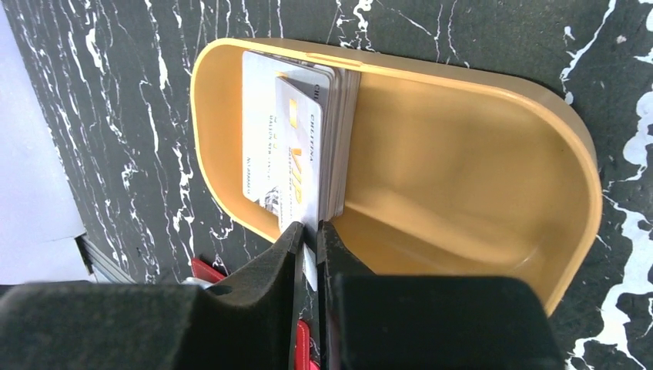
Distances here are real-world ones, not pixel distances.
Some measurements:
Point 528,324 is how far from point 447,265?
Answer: 5.5 inches
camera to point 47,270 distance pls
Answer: 24.8 inches
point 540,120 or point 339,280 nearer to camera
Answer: point 339,280
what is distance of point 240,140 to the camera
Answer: 8.3 inches
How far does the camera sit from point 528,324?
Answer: 1.2 inches
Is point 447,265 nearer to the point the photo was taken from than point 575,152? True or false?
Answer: false
